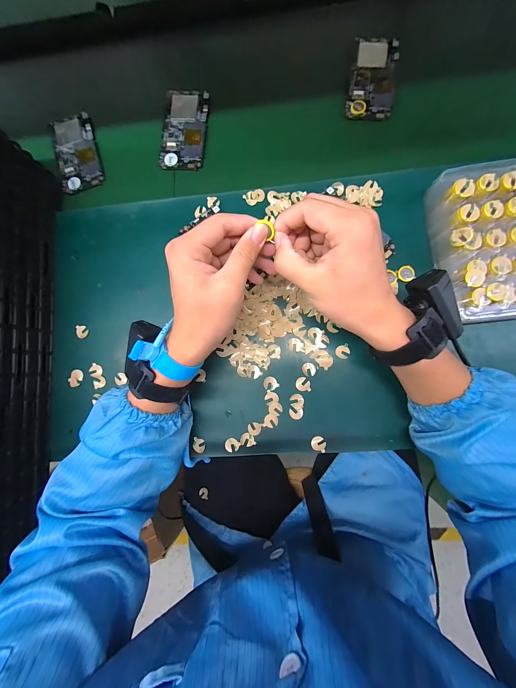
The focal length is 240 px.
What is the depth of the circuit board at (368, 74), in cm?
35.2
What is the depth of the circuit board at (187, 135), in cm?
36.7
